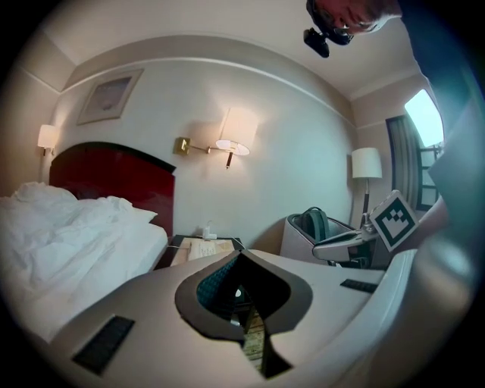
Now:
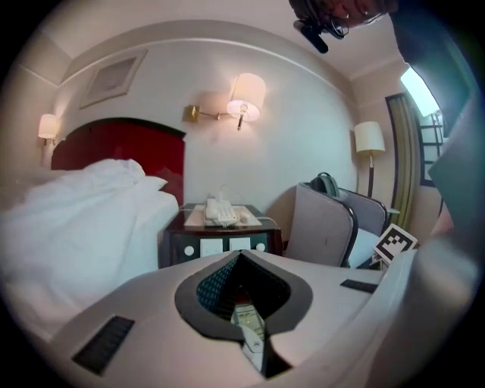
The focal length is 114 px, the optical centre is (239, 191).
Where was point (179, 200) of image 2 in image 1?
[168, 232]
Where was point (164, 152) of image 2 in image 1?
[155, 186]
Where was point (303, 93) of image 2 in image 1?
[299, 120]
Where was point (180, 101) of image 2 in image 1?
[172, 131]
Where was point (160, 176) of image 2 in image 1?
[150, 209]
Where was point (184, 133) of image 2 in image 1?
[174, 167]
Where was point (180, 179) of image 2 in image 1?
[170, 214]
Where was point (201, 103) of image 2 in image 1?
[192, 135]
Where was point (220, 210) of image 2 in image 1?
[204, 252]
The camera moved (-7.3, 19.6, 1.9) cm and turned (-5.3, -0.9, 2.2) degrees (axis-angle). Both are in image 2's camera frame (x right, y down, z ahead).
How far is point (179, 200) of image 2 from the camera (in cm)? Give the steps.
Same point in image 1: (168, 232)
Lens distortion: too large to triangulate
Estimated depth ≈ 78.7 cm
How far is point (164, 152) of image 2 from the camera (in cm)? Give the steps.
Same point in image 1: (155, 186)
Lens distortion: too large to triangulate
Estimated depth ≈ 71.6 cm
